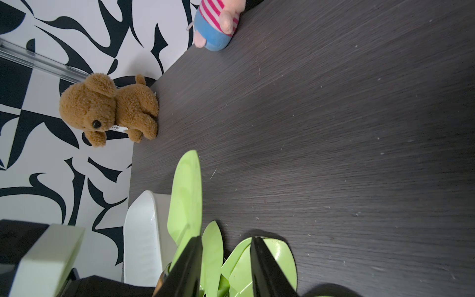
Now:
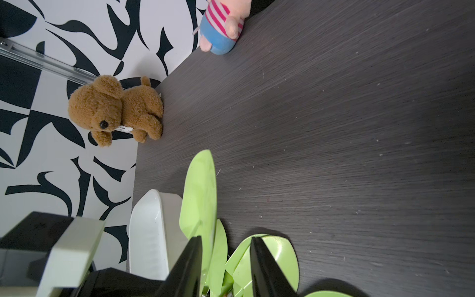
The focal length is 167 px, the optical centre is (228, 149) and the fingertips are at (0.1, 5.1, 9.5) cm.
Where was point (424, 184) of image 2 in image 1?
[428, 184]
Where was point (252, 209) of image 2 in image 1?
[248, 211]
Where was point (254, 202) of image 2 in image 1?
[251, 203]
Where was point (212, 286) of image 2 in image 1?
[208, 290]
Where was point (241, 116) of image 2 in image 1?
[237, 115]
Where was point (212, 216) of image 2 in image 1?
[199, 219]
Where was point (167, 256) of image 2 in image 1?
[161, 259]
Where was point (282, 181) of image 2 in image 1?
[279, 181]
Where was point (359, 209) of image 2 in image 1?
[359, 210]
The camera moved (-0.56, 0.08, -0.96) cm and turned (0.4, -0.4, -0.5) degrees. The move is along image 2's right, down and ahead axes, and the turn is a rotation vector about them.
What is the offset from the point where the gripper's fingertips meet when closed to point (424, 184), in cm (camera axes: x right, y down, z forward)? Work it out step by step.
Match in image 1: (428, 184)
Lens distortion: small
With the camera's turn undone = (428, 184) rotated by (-0.4, 0.4, 0.5) degrees = (431, 187)
Disparity in x = 431 - 424 = 7 px, too small to triangulate
Depth ≈ 14.6 cm
Right of the camera ≈ 17.2 cm
Down from the camera ≈ 2.8 cm
Offset = (right, down, depth) - fingertips = (17.2, 2.8, 14.6) - (0.1, 5.1, 9.5) = (17.1, -2.3, 5.1) cm
Between the fingers? no
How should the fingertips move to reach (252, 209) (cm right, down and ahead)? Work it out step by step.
Match in image 1: (248, 211)
Lens distortion: small
With the camera's turn undone = (248, 211) rotated by (-0.4, 0.4, 0.5) degrees = (249, 213)
Disparity in y = 213 - 209 = 4 px, too small to triangulate
Depth ≈ 25.8 cm
Right of the camera ≈ 3.7 cm
Down from the camera ≈ 8.7 cm
Offset = (right, down, depth) - fingertips = (3.7, 8.7, 25.8) - (0.1, 5.1, 9.5) = (3.6, 3.6, 16.3) cm
Between the fingers? no
